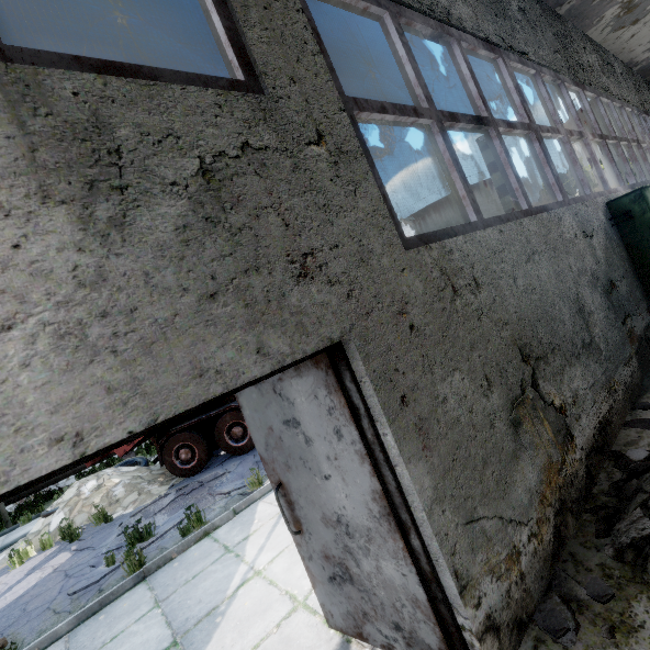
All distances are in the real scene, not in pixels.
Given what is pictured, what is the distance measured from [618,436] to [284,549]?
412 centimetres

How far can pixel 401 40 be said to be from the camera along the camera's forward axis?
3.45 m

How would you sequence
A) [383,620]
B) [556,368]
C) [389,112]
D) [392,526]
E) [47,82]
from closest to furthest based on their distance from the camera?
[47,82] → [392,526] → [383,620] → [389,112] → [556,368]

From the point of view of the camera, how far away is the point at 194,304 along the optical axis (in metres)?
1.59

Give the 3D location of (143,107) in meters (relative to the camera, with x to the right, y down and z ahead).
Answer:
(-0.88, -1.05, 1.68)

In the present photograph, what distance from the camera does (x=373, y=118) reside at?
294 centimetres

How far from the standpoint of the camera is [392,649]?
2.48 metres

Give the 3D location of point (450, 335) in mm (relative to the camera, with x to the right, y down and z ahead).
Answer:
(933, 77, 2626)

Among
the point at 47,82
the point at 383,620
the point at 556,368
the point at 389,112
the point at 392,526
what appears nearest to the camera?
the point at 47,82

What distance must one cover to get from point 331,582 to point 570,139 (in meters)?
7.79

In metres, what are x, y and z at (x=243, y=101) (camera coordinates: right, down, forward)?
(-0.48, -1.31, 2.05)

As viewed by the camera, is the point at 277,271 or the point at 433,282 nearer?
the point at 277,271

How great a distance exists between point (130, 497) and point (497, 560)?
33.8 feet

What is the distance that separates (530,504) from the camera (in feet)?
8.73

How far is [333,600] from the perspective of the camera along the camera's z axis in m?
2.79

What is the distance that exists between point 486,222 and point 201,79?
9.16 feet

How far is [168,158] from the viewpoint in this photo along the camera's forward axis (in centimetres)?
169

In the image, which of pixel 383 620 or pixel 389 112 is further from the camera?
pixel 389 112

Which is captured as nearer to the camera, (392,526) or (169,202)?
(169,202)

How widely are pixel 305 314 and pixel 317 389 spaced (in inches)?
24.3

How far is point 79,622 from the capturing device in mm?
4701

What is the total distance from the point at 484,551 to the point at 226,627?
2892 mm

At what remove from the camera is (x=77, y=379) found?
1.27m
